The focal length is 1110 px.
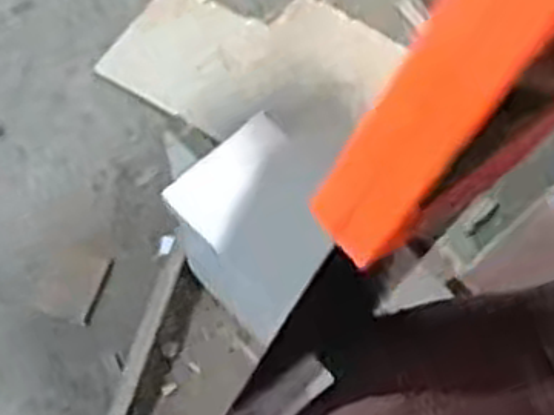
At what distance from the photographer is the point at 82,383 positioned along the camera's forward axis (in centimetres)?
116.8

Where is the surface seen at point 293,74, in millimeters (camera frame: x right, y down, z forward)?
(19, -158, 1318)

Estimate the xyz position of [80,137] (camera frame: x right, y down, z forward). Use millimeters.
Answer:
(-227, -81, 1287)

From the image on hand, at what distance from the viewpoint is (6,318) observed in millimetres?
1203

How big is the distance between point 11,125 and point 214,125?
23.6 centimetres

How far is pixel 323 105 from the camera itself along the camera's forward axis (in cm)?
132.2

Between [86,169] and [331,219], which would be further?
[86,169]

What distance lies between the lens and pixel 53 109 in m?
1.297

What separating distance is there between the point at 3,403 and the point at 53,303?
0.119 metres

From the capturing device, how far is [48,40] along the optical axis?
132.5 centimetres

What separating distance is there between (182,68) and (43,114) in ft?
0.558

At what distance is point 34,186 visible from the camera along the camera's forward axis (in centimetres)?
126.3

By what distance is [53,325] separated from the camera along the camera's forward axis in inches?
47.12

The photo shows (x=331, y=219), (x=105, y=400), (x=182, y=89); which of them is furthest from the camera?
(x=182, y=89)

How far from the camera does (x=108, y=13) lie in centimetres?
134.0

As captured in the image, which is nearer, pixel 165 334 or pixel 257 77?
pixel 165 334

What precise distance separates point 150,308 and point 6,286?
0.162 m

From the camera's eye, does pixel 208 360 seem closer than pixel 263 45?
Yes

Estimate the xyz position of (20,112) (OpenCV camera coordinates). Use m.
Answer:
(-0.298, -0.110, 1.296)

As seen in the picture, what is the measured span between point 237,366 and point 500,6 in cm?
98.0

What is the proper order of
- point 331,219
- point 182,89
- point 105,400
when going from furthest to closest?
point 182,89 → point 105,400 → point 331,219

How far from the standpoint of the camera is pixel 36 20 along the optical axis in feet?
4.364

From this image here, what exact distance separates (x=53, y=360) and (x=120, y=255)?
13.4 centimetres
